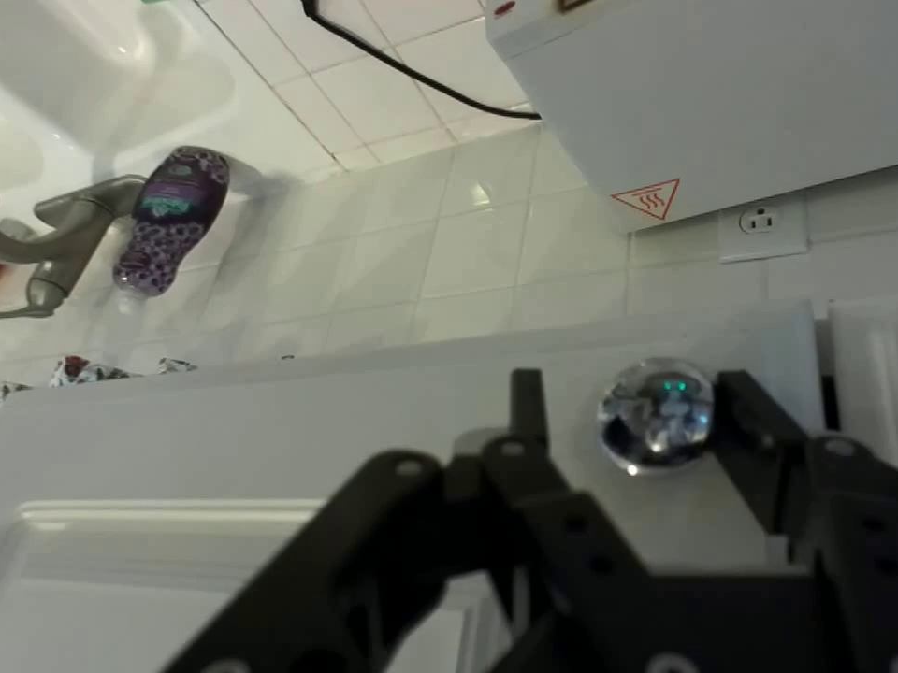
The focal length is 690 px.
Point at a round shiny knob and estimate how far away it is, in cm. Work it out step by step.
Position in the image: (659, 403)
Edge pixels: (597, 416), (713, 416)
Size in pixels = 713 - 597 = 116 px
Real size ≈ 2.9 cm
Depth = focal length · real size / size in pixels = 690 · 2.9 / 116 = 17.2 cm
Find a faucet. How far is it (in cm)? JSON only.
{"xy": [80, 211], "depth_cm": 101.9}
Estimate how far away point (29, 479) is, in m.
0.294
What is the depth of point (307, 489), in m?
0.222
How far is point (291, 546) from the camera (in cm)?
9.8
